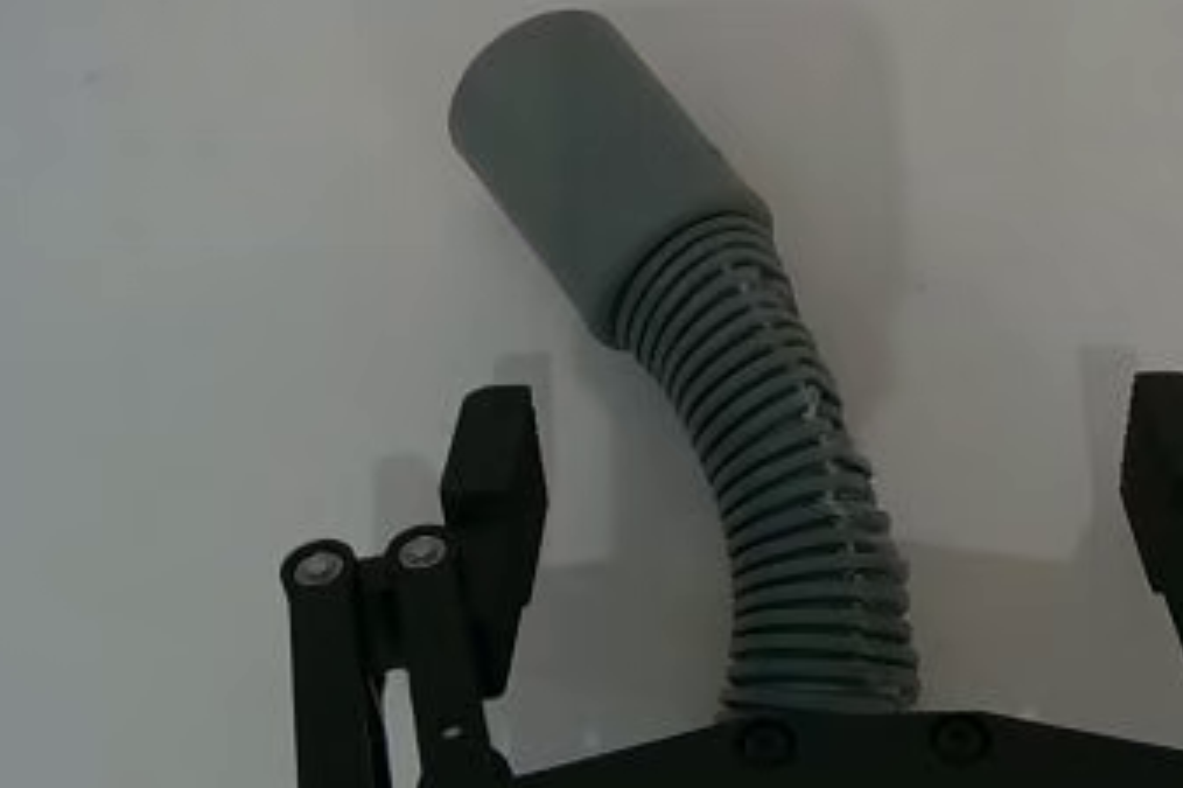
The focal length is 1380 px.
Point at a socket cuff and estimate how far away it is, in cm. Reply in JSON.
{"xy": [582, 169], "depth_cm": 17.2}
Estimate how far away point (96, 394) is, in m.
0.19
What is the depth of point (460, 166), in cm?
20.0
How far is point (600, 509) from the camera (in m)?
0.18
